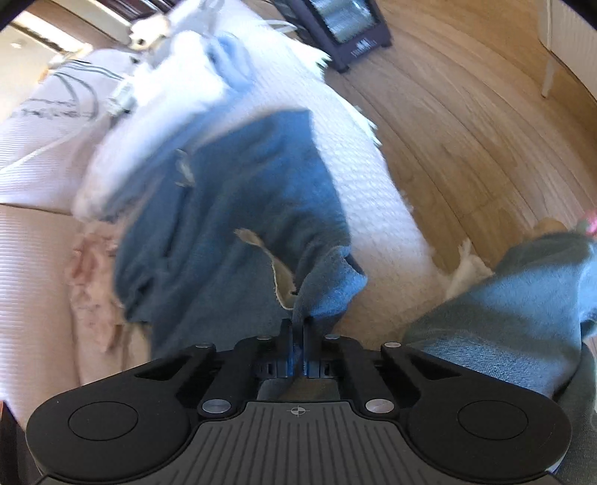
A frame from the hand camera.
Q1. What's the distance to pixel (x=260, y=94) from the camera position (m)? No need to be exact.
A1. approx. 0.28 m

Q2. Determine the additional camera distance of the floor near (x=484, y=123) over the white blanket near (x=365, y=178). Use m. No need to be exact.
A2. approx. 0.27 m

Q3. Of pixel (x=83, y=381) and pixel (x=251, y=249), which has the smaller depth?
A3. pixel (x=251, y=249)

